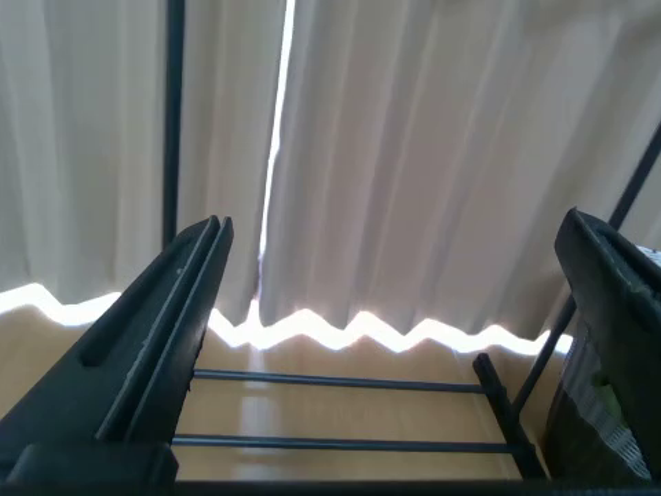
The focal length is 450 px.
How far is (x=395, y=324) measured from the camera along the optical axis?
117.4cm

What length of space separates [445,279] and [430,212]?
0.705 ft

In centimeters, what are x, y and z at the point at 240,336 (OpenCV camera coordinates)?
(-21.8, 21.3, 111.7)

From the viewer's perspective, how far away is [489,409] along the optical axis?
3.438 ft

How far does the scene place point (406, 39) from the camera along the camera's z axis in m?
0.805

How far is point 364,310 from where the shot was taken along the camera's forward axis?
3.853 feet

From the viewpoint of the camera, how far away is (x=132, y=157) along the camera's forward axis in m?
0.910

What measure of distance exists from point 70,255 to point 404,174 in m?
0.750

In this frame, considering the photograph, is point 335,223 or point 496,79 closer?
point 496,79

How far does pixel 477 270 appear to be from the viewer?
43.72 inches

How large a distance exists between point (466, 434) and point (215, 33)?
95.7cm

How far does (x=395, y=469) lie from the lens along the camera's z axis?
2.895ft

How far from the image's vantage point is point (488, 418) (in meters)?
1.024

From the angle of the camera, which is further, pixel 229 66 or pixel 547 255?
pixel 547 255

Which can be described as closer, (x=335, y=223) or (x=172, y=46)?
(x=172, y=46)

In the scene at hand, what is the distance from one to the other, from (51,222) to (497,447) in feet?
3.459

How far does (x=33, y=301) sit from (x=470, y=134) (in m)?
1.051

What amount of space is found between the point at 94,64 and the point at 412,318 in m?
0.872

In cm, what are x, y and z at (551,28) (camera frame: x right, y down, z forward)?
(42.2, -42.1, 83.5)

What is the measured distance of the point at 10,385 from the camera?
0.913 metres

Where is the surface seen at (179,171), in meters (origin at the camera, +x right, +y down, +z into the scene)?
(-0.307, -0.158, 0.946)
